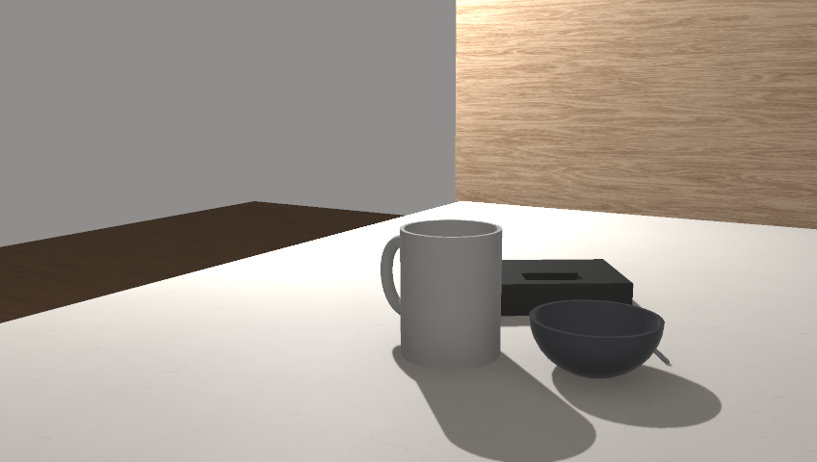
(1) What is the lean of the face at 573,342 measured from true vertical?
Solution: around 8 deg
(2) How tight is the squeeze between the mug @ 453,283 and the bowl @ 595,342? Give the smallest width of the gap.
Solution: around 23 mm
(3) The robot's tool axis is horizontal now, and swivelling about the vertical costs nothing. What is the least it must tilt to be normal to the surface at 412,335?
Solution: around 0 deg
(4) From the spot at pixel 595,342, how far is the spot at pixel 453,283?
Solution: around 103 mm
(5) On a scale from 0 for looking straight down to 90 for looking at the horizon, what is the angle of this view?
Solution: around 80 deg
